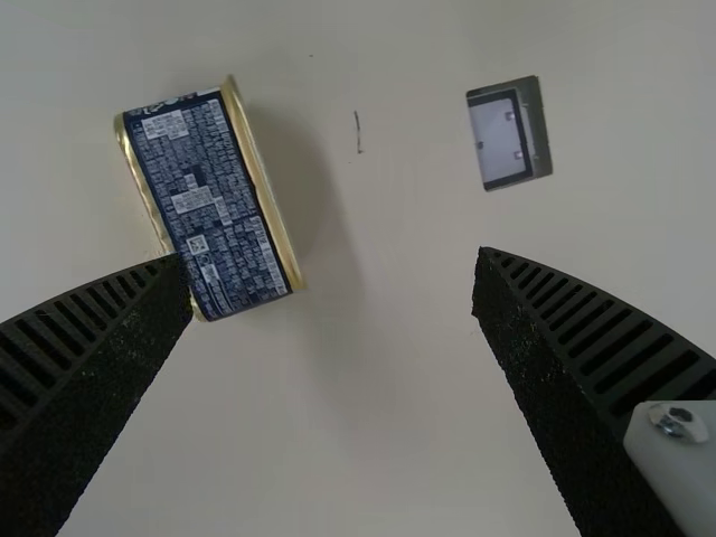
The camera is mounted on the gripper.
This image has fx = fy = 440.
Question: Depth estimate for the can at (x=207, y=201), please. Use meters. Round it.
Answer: The z-distance from the camera to the can at (x=207, y=201) is 0.18m.

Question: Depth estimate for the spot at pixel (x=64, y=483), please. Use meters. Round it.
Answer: The z-distance from the camera to the spot at pixel (x=64, y=483) is 0.07m.

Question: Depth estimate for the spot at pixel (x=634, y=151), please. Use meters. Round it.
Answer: The z-distance from the camera to the spot at pixel (x=634, y=151) is 0.30m.

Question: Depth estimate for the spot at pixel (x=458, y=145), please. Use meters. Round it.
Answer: The z-distance from the camera to the spot at pixel (x=458, y=145) is 0.26m.

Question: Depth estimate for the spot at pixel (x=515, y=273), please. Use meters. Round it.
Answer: The z-distance from the camera to the spot at pixel (x=515, y=273) is 0.11m.

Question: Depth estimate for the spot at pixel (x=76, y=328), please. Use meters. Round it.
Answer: The z-distance from the camera to the spot at pixel (x=76, y=328) is 0.09m.

